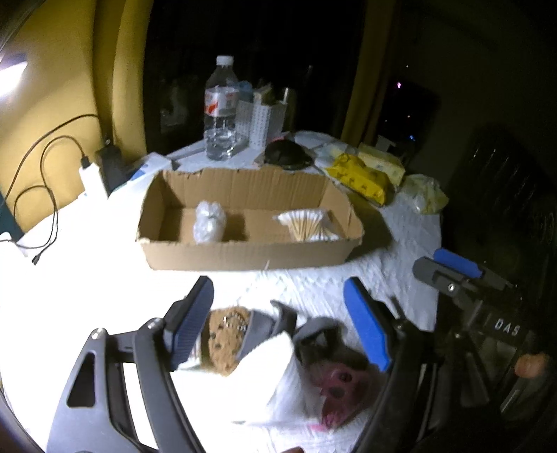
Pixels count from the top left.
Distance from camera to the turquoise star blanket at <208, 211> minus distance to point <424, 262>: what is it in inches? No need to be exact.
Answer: Not in view
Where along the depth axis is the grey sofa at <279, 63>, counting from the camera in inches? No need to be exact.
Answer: Grey sofa not visible
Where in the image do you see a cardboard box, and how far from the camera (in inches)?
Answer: <243, 256>, 9 in
